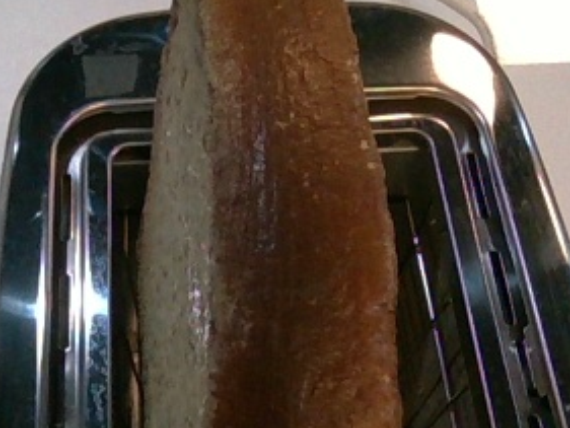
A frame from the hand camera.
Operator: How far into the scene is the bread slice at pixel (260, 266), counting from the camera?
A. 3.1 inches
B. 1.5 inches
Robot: A
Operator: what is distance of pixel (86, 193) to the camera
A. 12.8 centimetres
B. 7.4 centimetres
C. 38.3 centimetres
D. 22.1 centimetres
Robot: D
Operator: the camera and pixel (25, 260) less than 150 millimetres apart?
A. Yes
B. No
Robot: B
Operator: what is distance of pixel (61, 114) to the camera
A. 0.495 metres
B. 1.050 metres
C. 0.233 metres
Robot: C
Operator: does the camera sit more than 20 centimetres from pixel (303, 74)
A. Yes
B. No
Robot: B
